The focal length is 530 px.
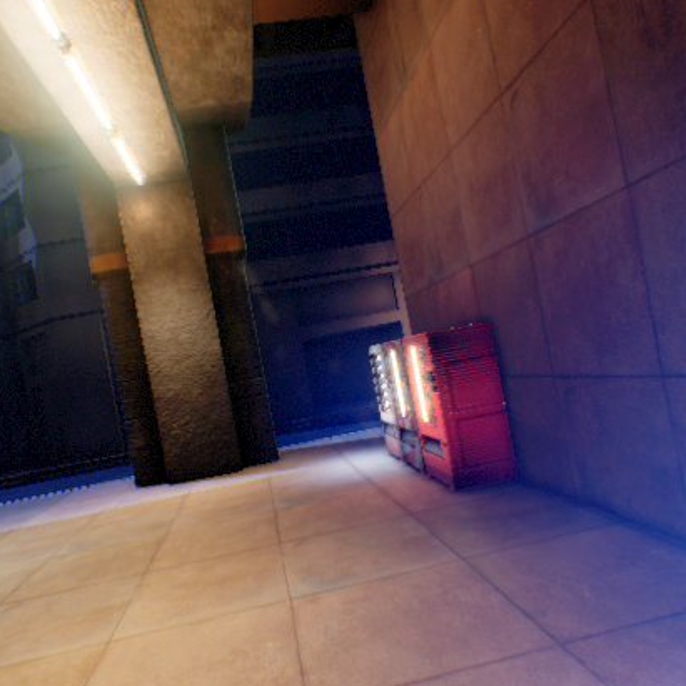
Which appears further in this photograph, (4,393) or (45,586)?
(4,393)

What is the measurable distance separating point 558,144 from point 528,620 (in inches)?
157

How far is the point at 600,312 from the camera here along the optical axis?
15.9ft

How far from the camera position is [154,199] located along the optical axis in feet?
35.6

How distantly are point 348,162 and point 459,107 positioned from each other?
59.2ft

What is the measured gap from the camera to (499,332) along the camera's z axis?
6.73m

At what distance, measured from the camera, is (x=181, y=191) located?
10.9 metres

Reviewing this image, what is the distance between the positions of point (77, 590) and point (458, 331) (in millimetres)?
5288

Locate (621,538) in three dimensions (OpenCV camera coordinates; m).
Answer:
(2.31, 1.64, 4.55)

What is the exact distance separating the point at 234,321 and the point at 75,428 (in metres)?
13.2

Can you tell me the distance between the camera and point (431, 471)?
25.0 feet

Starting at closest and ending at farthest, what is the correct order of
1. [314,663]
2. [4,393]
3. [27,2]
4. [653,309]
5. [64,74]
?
[314,663], [653,309], [27,2], [64,74], [4,393]

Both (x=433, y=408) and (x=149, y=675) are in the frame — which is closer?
(x=149, y=675)

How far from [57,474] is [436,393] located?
1719cm

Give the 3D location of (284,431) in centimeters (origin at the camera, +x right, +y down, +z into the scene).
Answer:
(-224, 335, 1988)

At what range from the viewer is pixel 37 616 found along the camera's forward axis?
4.84 meters

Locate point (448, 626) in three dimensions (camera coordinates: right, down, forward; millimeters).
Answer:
(695, 1905, 3562)

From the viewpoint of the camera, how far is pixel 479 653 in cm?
320

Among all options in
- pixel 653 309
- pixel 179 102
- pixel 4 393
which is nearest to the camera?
pixel 653 309

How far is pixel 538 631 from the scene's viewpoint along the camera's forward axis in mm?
3345

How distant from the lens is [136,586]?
5211mm

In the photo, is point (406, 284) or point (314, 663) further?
point (406, 284)

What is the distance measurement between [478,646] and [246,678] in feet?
4.82
